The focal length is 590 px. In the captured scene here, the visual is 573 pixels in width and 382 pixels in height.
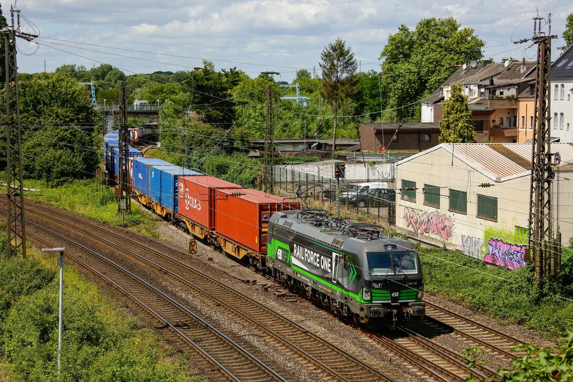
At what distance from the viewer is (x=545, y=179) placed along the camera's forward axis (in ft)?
68.1

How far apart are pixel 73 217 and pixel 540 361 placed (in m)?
42.0

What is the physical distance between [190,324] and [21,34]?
1426cm

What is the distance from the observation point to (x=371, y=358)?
17.1 m

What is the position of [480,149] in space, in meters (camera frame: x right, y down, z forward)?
(10.42, -2.24, 31.78)

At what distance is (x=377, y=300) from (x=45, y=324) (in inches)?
391

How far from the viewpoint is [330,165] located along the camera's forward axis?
54057 millimetres

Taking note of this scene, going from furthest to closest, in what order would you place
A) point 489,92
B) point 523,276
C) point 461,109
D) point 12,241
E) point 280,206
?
point 489,92 > point 461,109 > point 12,241 > point 280,206 > point 523,276

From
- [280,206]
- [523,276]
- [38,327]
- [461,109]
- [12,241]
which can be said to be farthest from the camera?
[461,109]

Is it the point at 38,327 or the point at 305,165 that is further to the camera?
the point at 305,165

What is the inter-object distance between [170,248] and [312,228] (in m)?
14.6

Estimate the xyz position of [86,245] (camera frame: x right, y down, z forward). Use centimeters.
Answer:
(-1163, 319, 3458)

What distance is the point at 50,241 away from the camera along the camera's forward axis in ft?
114

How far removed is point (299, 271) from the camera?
22.6 metres

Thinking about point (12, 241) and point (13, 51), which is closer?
point (13, 51)

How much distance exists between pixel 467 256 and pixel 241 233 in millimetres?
10785

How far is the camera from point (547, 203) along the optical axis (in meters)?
21.3

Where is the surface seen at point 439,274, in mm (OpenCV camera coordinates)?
(6581, 3594, 25471)

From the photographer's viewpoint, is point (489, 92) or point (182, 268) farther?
point (489, 92)

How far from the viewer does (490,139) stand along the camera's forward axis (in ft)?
189

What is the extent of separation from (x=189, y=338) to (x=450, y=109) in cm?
3785

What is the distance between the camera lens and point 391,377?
15.6 m

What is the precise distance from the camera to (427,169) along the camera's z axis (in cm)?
3368
